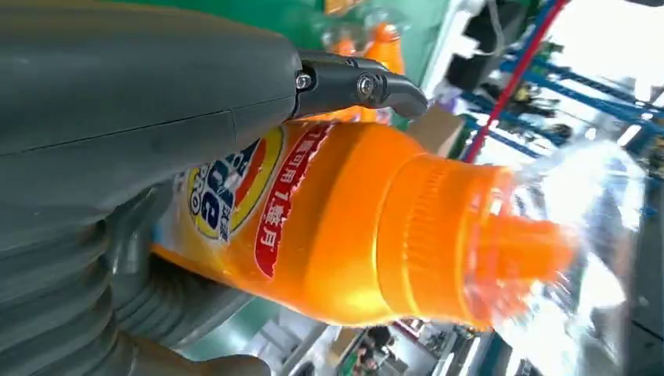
depth to pixel (404, 127): 96 cm
